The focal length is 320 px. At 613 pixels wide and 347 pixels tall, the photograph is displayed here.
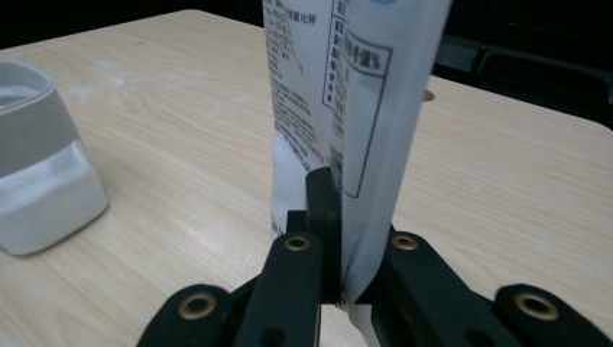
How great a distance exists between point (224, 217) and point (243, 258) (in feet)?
0.139

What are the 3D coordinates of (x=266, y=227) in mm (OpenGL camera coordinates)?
(-31, -43, -250)

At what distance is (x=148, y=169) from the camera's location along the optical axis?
0.951 feet

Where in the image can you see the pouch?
(347, 109)

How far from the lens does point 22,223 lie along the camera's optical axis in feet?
0.655

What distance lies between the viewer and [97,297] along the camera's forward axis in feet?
0.648

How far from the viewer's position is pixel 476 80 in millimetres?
1077

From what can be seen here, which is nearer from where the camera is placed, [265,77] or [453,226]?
[453,226]

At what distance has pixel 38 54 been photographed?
1.516 feet

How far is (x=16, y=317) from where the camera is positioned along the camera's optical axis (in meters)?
0.185

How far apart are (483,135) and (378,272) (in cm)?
37.7

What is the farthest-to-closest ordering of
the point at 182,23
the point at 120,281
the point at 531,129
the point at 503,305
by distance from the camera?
the point at 182,23 > the point at 531,129 > the point at 120,281 > the point at 503,305

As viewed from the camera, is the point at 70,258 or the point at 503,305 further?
the point at 70,258

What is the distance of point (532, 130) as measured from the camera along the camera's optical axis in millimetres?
402

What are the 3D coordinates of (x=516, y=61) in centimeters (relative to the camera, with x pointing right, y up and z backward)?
(83.5, 44.2, -123.5)

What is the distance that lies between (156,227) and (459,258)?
235mm

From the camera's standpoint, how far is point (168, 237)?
23.5cm
